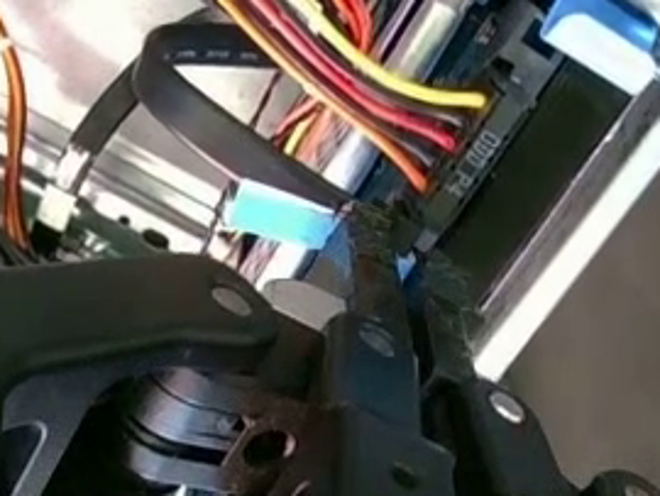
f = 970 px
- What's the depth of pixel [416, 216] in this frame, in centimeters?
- 15 cm
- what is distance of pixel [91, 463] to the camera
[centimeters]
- 11 cm
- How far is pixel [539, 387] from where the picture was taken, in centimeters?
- 29 cm
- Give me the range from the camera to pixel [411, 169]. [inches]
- 6 in
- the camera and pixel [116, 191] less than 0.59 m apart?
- yes
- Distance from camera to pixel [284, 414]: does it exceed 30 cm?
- no
